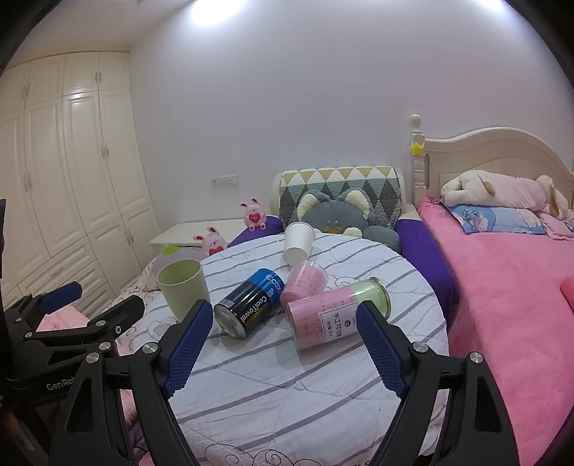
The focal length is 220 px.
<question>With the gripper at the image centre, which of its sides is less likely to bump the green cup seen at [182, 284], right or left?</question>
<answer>right</answer>
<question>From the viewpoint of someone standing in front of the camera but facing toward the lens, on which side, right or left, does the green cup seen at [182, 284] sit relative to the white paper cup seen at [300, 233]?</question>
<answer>right</answer>
